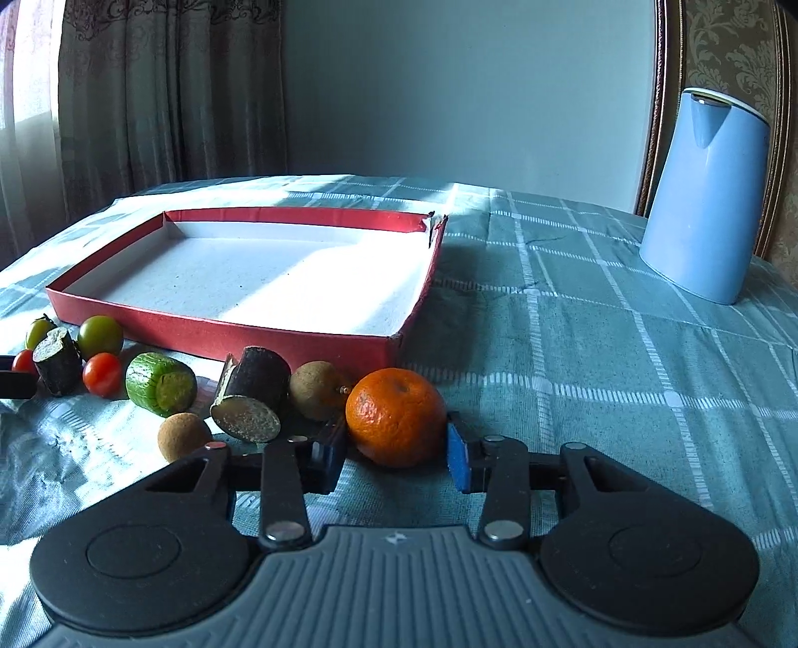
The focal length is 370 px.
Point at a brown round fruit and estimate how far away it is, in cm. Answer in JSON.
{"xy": [319, 390], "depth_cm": 16.1}
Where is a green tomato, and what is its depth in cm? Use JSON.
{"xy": [100, 331], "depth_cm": 18.8}
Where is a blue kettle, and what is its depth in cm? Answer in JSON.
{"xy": [702, 226], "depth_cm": 28.2}
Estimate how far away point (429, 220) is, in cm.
32.5
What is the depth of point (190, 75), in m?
0.785
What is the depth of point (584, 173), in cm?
87.5
